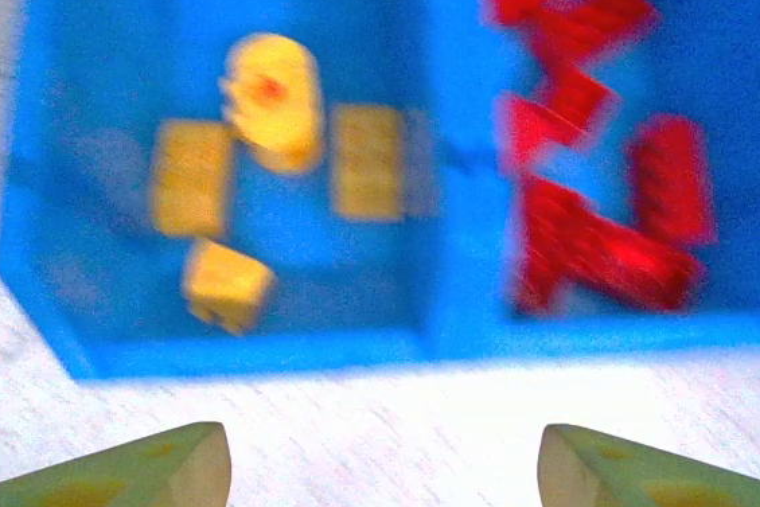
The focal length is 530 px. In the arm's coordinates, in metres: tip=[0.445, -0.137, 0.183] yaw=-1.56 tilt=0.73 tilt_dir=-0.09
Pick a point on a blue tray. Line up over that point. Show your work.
Blue tray: at (135, 19)
Where the gripper would land: (354, 417)
Error right in the image ≈ -0.107 m
Error up in the image ≈ 0.181 m
Image right, in the arm's axes = (cos(yaw), sin(yaw)) = (cos(-1.56), sin(-1.56)) = (0.011, -1.000)
Image up, in the arm's axes = (-sin(yaw), cos(yaw)) = (1.000, 0.011)
Move = error right × image right + error up × image up = -0.107 × (0.011, -1.000) + 0.181 × (1.000, 0.011) = (0.180, 0.109) m
Goal = tip + move = (0.445, -0.137) + (0.180, 0.109) = (0.625, -0.028) m
Distance to move = √(0.180² + 0.109²) = 0.210 m
Lined up before moving (within 0.02 m)? 0.210 ≥ 0.02, so no
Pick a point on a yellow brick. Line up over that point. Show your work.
Yellow brick: at (194, 159)
Where the gripper would land: (354, 417)
Error right in the image ≈ -0.083 m
Error up in the image ≈ 0.125 m
Image right, in the arm's axes = (cos(yaw), sin(yaw)) = (cos(-1.56), sin(-1.56)) = (0.011, -1.000)
Image up, in the arm's axes = (-sin(yaw), cos(yaw)) = (1.000, 0.011)
Move = error right × image right + error up × image up = -0.083 × (0.011, -1.000) + 0.125 × (1.000, 0.011) = (0.124, 0.084) m
Goal = tip + move = (0.445, -0.137) + (0.124, 0.084) = (0.569, -0.053) m
Distance to move = √(0.124² + 0.084²) = 0.150 m
Lined up before moving (within 0.02 m)? 0.150 ≥ 0.02, so no
